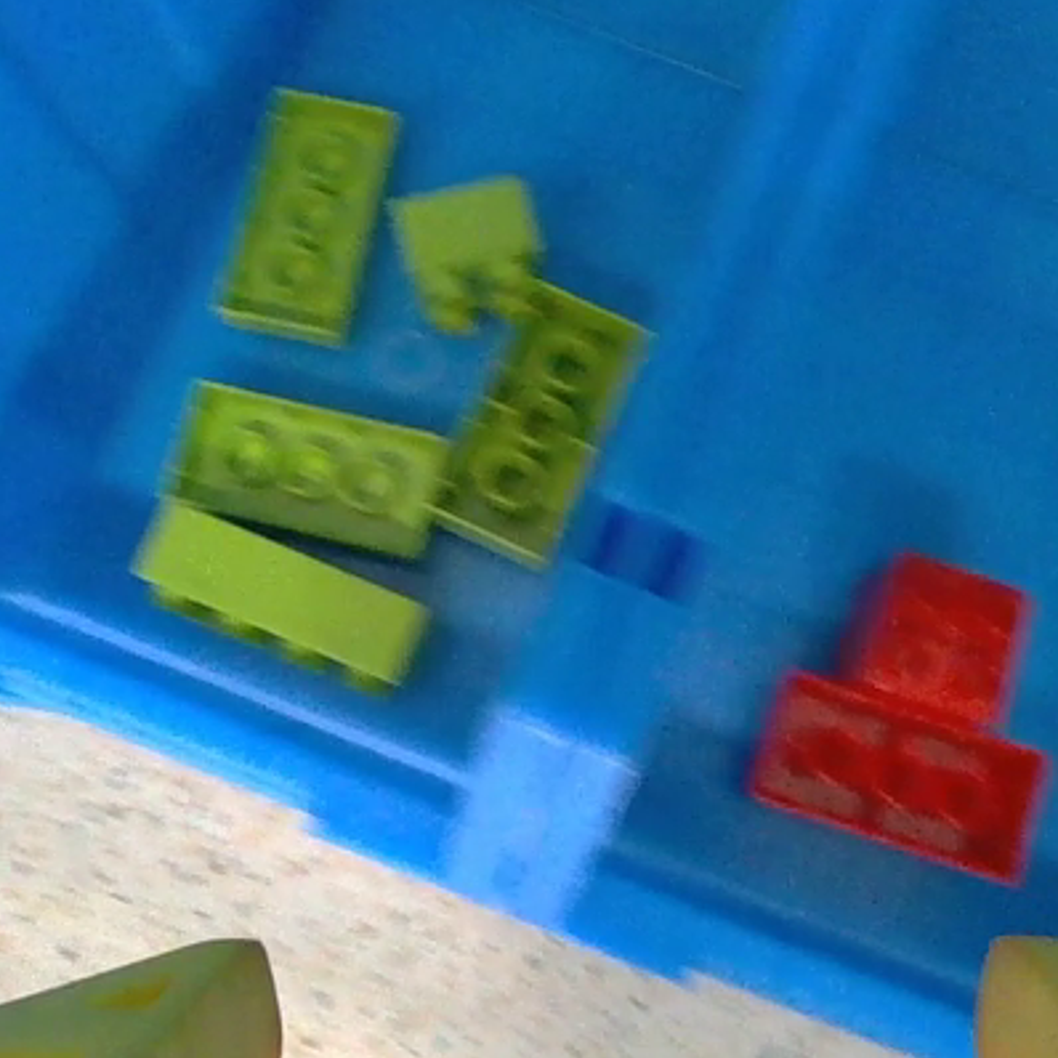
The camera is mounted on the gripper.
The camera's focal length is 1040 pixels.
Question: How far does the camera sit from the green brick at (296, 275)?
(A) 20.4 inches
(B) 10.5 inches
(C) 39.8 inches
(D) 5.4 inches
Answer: (B)

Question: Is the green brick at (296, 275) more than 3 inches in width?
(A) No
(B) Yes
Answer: (A)

